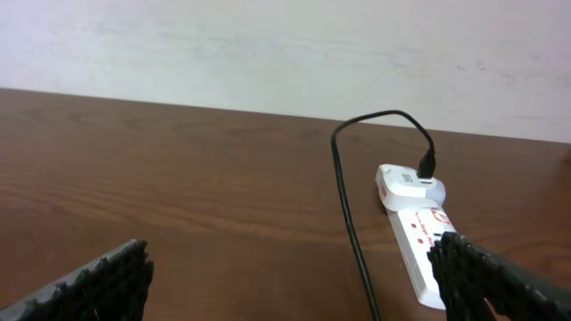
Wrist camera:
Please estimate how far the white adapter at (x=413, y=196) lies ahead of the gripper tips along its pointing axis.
~8.1 inches
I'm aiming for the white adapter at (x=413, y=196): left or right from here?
right
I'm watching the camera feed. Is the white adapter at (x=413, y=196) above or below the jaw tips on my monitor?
above
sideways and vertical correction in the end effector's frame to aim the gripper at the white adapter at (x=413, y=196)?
5.7 inches right; 4.0 inches down
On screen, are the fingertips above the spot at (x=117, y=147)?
no
